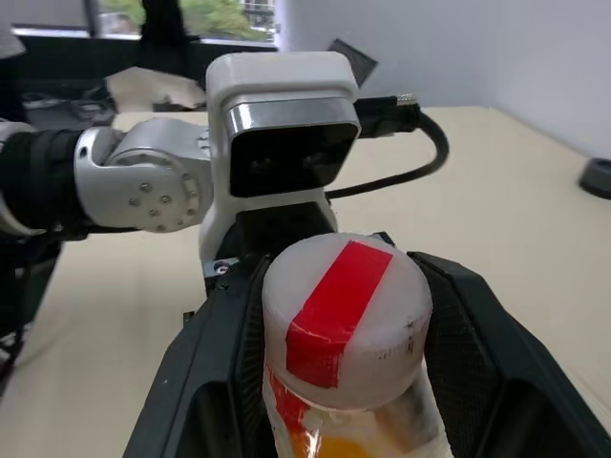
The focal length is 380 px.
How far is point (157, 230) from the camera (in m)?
0.234
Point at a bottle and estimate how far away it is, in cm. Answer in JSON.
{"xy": [348, 307], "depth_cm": 7.9}
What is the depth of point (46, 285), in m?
0.321
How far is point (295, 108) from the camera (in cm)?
11.6
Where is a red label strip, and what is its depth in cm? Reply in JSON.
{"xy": [323, 326], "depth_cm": 7.5}
